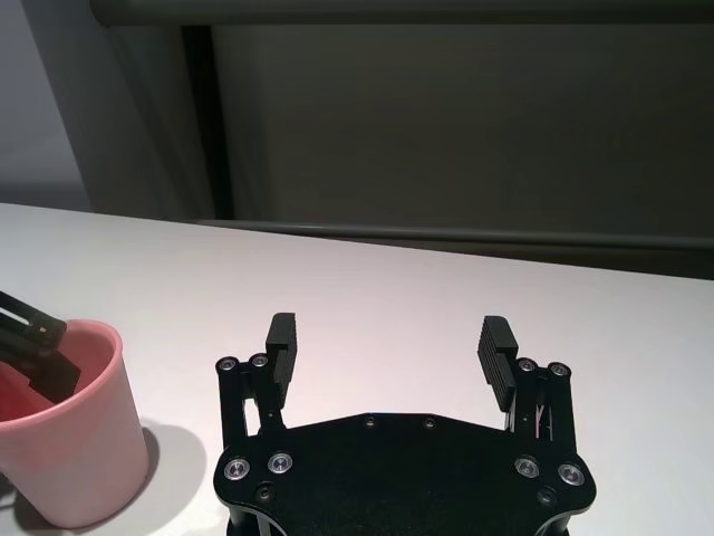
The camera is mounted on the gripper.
estimated depth of point [239, 132] (meters):
0.920
camera depth of point [61, 200] (meters):
0.624
depth at point [646, 124] (meters):
0.809
point [12, 139] camera distance (meters):
0.585
depth of point [242, 297] (meters):
0.387
distance between point [239, 132] and point [685, 480] (meters):
0.905
distance between point [61, 200] and point [12, 139] (meters):
0.094
